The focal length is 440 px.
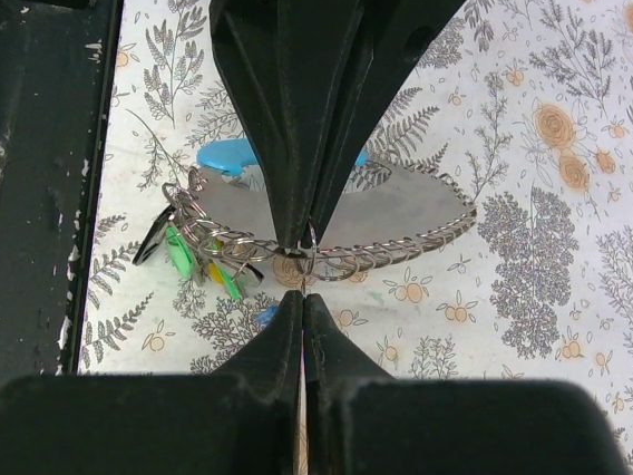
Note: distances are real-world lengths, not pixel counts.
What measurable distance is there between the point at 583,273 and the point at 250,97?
11.68 inches

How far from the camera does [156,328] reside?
23.3 cm

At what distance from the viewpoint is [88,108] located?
0.251 meters

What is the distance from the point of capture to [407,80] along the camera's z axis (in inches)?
12.88

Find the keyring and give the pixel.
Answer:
[319,265]

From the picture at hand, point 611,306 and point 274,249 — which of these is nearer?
point 274,249

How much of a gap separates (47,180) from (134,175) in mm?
45

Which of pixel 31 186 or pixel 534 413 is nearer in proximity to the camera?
pixel 534 413

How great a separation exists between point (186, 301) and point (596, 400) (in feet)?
0.951

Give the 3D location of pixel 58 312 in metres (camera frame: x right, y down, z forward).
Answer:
(-0.134, 0.039, 0.220)

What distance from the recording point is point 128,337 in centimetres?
22.8

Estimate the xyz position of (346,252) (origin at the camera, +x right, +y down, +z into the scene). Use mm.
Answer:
(12, 6, 173)

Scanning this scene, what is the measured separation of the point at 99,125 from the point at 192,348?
0.140 m

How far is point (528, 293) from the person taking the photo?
31.2 centimetres

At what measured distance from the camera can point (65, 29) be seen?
0.847ft

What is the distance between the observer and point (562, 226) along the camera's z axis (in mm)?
337

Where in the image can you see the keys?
[185,257]

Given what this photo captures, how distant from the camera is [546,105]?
36.4cm

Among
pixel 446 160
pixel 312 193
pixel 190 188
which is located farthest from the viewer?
pixel 446 160
